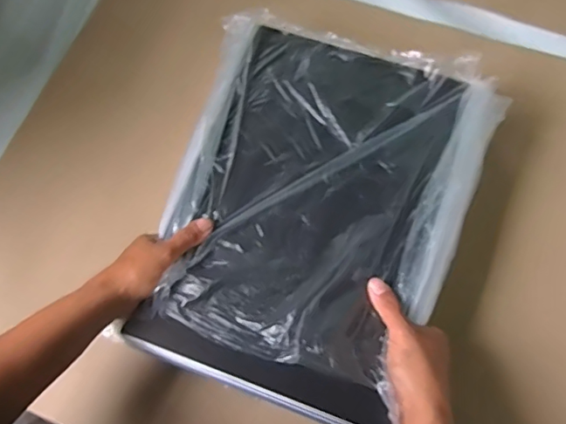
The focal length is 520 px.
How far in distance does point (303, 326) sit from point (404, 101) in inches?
10.56

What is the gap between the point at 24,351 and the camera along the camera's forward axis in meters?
0.410

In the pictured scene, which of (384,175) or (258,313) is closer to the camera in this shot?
(258,313)

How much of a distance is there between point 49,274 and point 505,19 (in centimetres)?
64.7

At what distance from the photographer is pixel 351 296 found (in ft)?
1.602

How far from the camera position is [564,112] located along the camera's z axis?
26.34 inches

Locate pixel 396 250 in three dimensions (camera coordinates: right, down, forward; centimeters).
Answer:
(10.6, 3.6, 51.0)

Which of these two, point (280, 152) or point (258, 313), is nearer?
point (258, 313)

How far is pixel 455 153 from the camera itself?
540 mm

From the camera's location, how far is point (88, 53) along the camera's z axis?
641 millimetres

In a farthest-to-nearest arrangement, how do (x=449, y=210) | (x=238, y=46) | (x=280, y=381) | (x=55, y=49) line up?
(x=55, y=49)
(x=238, y=46)
(x=449, y=210)
(x=280, y=381)

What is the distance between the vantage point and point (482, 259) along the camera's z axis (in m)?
0.599

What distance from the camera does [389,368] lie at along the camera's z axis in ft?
1.511

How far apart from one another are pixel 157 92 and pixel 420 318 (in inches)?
16.11

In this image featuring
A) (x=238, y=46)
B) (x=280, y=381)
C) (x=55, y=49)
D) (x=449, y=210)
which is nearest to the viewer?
(x=280, y=381)

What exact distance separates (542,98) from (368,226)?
0.331 meters

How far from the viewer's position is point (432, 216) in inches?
20.54

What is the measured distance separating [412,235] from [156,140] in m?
0.327

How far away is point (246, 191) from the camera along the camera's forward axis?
52.5 cm

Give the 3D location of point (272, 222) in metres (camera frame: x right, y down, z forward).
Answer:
(-0.011, 0.010, 0.513)

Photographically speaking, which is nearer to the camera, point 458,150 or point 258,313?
point 258,313

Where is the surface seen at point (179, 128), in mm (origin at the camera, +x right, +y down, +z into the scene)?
(-131, -105, 640)

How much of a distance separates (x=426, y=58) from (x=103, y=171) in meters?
0.395
